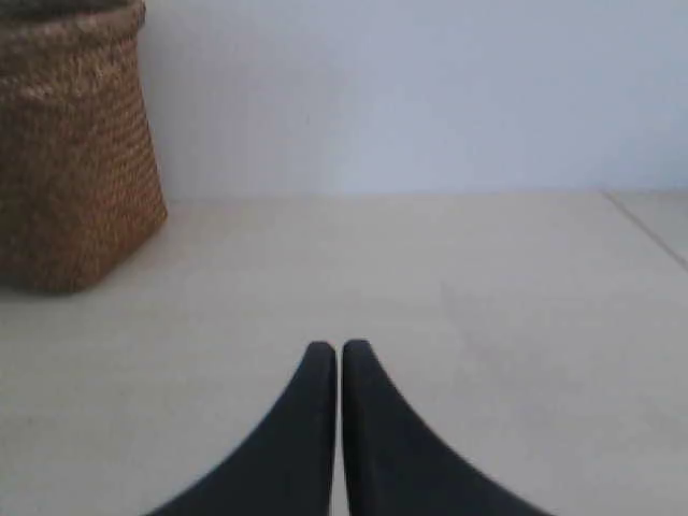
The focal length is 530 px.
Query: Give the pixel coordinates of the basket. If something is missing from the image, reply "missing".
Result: column 69, row 152
